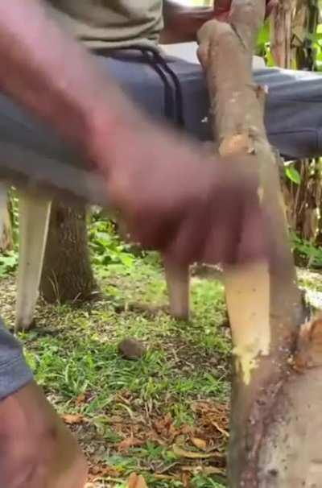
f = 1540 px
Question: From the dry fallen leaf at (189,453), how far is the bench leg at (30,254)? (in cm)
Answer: About 73.0 cm

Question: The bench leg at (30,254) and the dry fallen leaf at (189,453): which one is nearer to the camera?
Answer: The dry fallen leaf

